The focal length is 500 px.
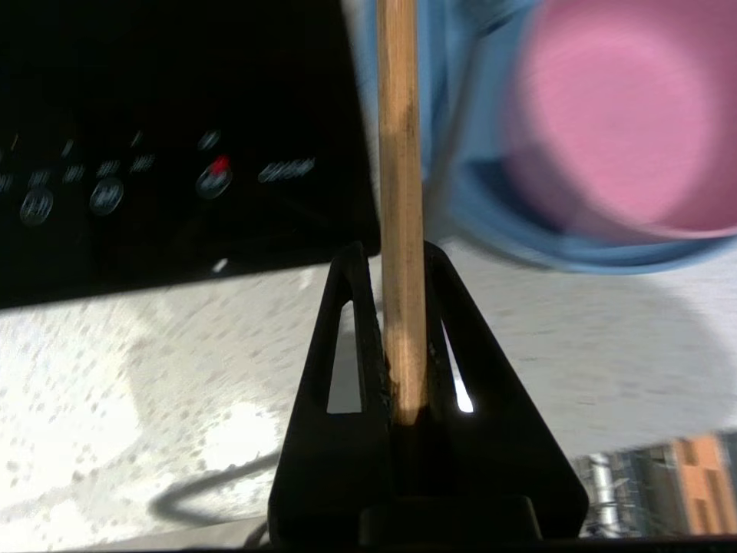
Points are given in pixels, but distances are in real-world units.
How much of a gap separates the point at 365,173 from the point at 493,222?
0.062 m

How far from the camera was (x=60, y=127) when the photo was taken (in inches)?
8.87

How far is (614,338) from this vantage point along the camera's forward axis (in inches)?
8.92

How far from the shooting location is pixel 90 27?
0.236 meters

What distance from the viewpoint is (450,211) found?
23.3 centimetres

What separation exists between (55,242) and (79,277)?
2.0cm

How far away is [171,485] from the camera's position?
211mm

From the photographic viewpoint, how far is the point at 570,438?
8.61 inches

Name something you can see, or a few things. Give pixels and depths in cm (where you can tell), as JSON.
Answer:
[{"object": "pink bowl", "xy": [653, 115]}, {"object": "light wooden chopstick", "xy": [400, 153]}, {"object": "black cooktop", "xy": [93, 153], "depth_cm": 22.4}, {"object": "light-blue plate", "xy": [500, 223], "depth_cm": 22.2}]

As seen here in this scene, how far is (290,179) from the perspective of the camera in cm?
22.6

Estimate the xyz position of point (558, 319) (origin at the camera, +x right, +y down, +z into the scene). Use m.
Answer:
(0.086, 0.020, 0.228)

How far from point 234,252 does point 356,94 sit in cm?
9.4

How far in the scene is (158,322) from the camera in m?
0.223

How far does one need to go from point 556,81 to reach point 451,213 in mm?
72

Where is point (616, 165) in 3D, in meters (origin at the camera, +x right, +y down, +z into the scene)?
(0.107, -0.048, 0.218)
